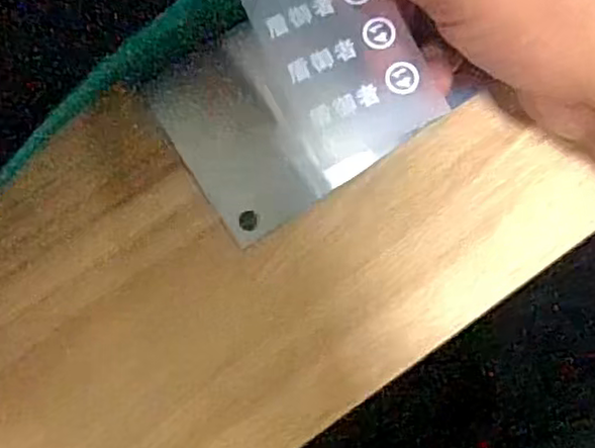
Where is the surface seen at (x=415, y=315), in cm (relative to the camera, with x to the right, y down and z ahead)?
(4.3, 3.3, 25.0)

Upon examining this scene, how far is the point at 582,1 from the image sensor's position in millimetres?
175

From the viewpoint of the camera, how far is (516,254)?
249mm

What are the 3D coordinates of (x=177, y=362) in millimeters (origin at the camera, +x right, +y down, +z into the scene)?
(-43, 49, 252)

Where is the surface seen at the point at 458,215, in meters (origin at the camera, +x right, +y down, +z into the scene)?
(0.060, -0.003, 0.250)

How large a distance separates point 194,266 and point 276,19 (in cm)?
9.5

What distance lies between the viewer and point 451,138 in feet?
0.821

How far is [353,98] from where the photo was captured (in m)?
0.208

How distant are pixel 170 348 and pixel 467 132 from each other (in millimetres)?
135

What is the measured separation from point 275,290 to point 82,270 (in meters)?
0.071

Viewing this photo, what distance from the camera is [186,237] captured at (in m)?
0.252

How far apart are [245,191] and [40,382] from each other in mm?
100

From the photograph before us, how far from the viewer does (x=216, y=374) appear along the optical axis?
0.819 ft

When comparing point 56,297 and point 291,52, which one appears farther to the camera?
point 56,297

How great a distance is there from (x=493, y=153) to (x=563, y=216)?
0.035m

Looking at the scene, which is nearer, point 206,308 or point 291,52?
point 291,52

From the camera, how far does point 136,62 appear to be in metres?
0.227

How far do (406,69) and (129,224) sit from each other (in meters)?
0.115

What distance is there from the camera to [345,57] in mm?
210

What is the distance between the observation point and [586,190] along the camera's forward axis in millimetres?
249
